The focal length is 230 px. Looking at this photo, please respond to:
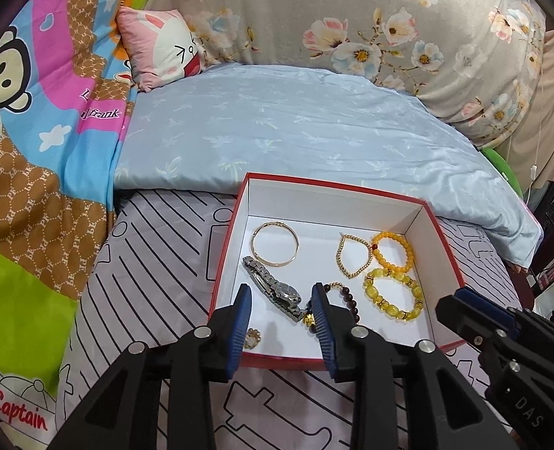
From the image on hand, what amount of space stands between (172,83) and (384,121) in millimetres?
683

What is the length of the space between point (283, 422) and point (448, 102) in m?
1.291

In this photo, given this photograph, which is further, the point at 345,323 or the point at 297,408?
the point at 297,408

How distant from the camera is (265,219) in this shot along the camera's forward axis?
28.3 cm

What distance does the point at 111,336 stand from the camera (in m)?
0.155

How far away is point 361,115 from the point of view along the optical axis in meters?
0.545

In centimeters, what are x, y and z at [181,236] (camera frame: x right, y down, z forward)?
(-11.1, 1.3, 24.9)

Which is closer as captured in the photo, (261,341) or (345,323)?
(345,323)

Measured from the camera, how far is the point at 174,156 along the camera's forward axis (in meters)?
0.297

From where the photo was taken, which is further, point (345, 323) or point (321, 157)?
point (321, 157)

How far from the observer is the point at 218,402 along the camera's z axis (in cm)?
13.8

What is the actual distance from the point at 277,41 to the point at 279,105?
1.773 feet

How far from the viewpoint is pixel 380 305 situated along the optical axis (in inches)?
8.34

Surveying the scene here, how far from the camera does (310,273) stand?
23.6 cm

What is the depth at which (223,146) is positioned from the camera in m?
0.324

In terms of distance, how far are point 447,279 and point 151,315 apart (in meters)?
0.304

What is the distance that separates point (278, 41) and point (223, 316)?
1.022 metres

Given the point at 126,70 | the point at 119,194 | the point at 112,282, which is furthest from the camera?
the point at 126,70

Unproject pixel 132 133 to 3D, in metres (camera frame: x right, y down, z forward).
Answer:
(-0.274, -0.174, 0.343)

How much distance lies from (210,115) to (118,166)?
21.6 centimetres

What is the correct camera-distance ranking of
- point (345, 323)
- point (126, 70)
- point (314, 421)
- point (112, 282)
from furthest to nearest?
1. point (126, 70)
2. point (112, 282)
3. point (314, 421)
4. point (345, 323)

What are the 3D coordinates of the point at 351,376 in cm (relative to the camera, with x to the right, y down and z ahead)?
(2.5, 5.1, 6.2)

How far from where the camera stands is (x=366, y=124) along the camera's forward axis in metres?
0.489
